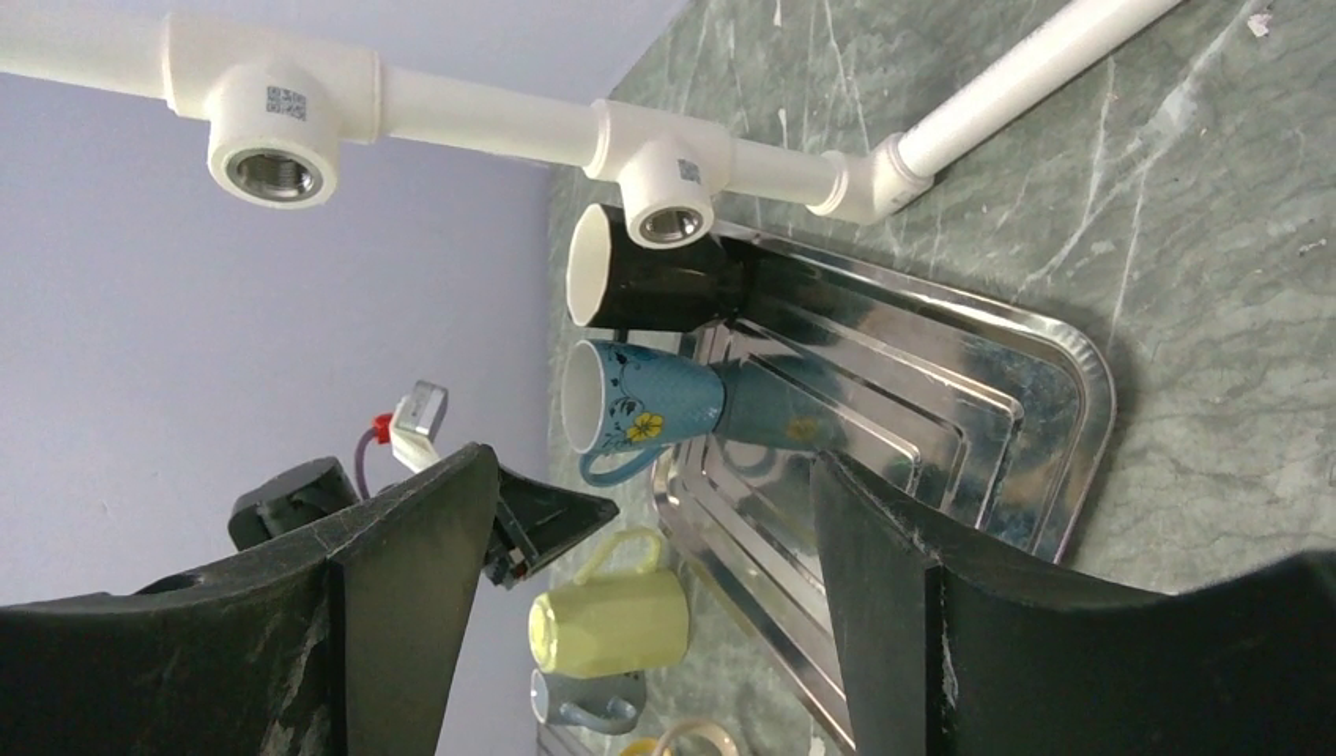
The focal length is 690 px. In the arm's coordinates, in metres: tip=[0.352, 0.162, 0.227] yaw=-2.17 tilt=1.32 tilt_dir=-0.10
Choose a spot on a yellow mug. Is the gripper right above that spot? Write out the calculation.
Yellow mug: at (610, 622)
Spot straight below the gripper: (1185, 467)
Gap right in the image ≈ -0.372 m
Gap up in the image ≈ -0.113 m
Image right, in the arm's axes = (cos(yaw), sin(yaw)) = (cos(-2.17), sin(-2.17)) = (-0.564, -0.826)
Image up, in the arm's axes = (-sin(yaw), cos(yaw)) = (0.826, -0.564)
Move = gap right × image right + gap up × image up = -0.372 × (-0.564, -0.826) + (-0.113) × (0.826, -0.564) = (0.116, 0.371) m
Goal = tip + move = (0.352, 0.162) + (0.116, 0.371) = (0.468, 0.533) m
Distance to move = √(0.116² + 0.371²) = 0.389 m
Lined up (within 0.02 m)? 0.389 ≥ 0.02, so no
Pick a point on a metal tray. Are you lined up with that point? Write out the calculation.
Metal tray: at (958, 386)
Spot straight below the gripper: (1185, 467)
Gap right in the image ≈ -0.094 m
Gap up in the image ≈ 0.041 m
Image right, in the arm's axes = (cos(yaw), sin(yaw)) = (cos(-2.17), sin(-2.17)) = (-0.564, -0.826)
Image up, in the arm's axes = (-sin(yaw), cos(yaw)) = (0.826, -0.564)
Move = gap right × image right + gap up × image up = -0.094 × (-0.564, -0.826) + 0.041 × (0.826, -0.564) = (0.087, 0.055) m
Goal = tip + move = (0.352, 0.162) + (0.087, 0.055) = (0.439, 0.217) m
Distance to move = √(0.087² + 0.055²) = 0.103 m
Lined up (within 0.02 m)? 0.103 ≥ 0.02, so no
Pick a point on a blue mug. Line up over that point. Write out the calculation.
Blue mug: at (642, 397)
Spot straight below the gripper: (1185, 467)
Gap right in the image ≈ -0.298 m
Gap up in the image ≈ 0.052 m
Image right, in the arm's axes = (cos(yaw), sin(yaw)) = (cos(-2.17), sin(-2.17)) = (-0.564, -0.826)
Image up, in the arm's axes = (-sin(yaw), cos(yaw)) = (0.826, -0.564)
Move = gap right × image right + gap up × image up = -0.298 × (-0.564, -0.826) + 0.052 × (0.826, -0.564) = (0.211, 0.217) m
Goal = tip + move = (0.352, 0.162) + (0.211, 0.217) = (0.563, 0.379) m
Distance to move = √(0.211² + 0.217²) = 0.303 m
Lined up to begin with (within 0.02 m)? 0.303 ≥ 0.02, so no
